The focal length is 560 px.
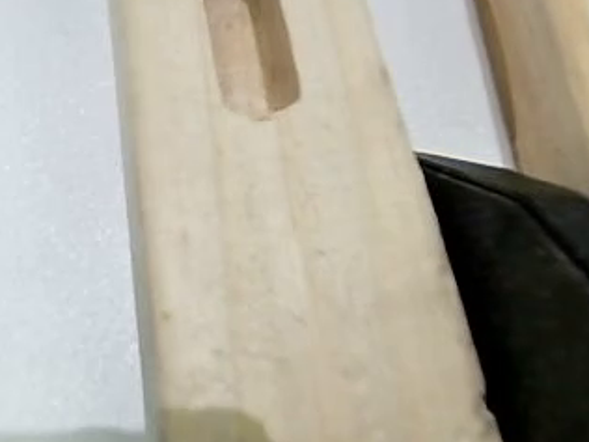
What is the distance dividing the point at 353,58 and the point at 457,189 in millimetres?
26

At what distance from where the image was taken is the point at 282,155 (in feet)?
0.260

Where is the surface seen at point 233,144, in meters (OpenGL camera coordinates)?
(-0.008, 0.011, -0.078)

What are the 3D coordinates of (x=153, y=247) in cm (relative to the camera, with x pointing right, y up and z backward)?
(-1.8, -0.3, -7.2)

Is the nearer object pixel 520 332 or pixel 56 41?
pixel 520 332

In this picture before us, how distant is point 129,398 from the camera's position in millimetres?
92

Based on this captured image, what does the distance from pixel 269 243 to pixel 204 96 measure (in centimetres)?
2.4

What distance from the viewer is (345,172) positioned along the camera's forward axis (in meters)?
0.081

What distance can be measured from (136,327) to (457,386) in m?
0.050

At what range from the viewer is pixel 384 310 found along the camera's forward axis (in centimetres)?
7.0

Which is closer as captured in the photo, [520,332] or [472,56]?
[520,332]

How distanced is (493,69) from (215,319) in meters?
0.079

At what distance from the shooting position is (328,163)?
80mm

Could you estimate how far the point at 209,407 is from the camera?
0.068m

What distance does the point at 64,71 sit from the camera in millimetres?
99

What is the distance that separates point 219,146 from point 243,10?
0.067 ft

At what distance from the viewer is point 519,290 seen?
0.232 feet

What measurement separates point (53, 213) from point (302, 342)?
0.169 ft

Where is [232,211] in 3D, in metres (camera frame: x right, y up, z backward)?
(-0.008, 0.001, -0.075)

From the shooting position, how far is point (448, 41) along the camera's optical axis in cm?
11.9
